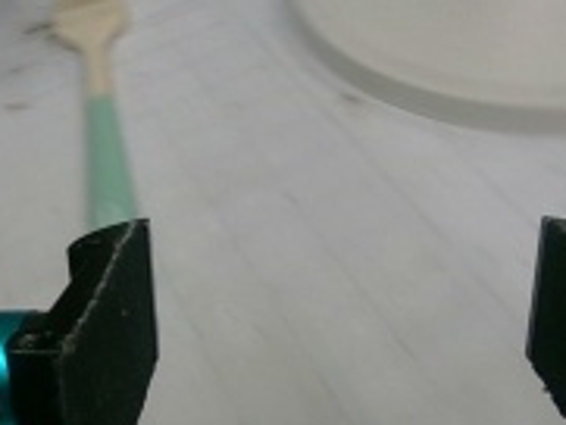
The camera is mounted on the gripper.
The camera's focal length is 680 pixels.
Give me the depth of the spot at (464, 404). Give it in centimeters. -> 16.9cm
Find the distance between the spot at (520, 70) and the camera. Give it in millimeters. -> 237mm
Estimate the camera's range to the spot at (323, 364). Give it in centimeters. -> 18.3cm
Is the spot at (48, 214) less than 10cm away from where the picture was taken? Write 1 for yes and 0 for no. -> 0
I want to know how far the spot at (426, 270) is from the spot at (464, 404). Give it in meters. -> 0.043m
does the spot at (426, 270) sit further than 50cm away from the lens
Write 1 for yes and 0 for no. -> 0
